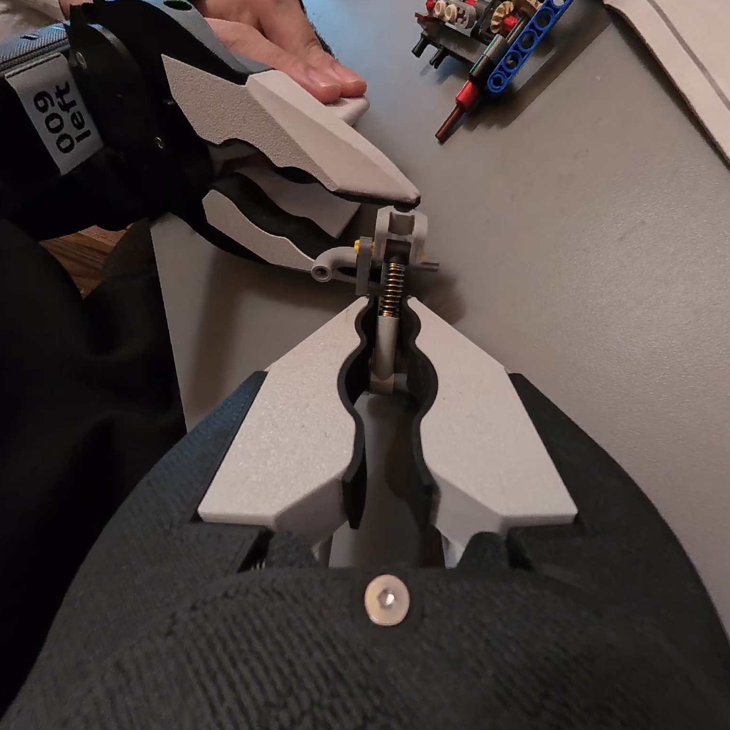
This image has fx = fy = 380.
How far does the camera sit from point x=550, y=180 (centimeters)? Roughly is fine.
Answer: 13 cm.
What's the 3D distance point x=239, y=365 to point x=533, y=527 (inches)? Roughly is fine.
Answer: 7 in.
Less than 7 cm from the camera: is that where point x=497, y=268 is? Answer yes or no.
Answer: No.
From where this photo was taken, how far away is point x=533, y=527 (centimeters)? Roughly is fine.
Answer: 6 cm.
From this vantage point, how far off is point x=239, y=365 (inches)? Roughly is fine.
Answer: 9 in.
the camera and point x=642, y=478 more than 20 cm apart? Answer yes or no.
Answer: No.
